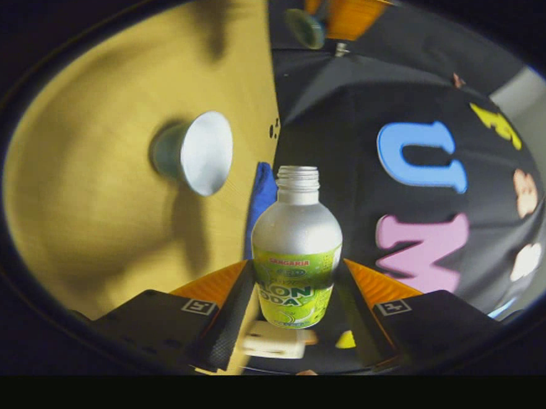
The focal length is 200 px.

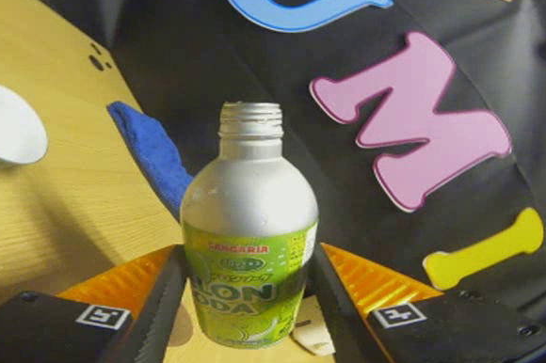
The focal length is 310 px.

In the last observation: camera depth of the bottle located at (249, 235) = 11.3 cm
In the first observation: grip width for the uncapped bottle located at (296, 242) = 5.6 cm
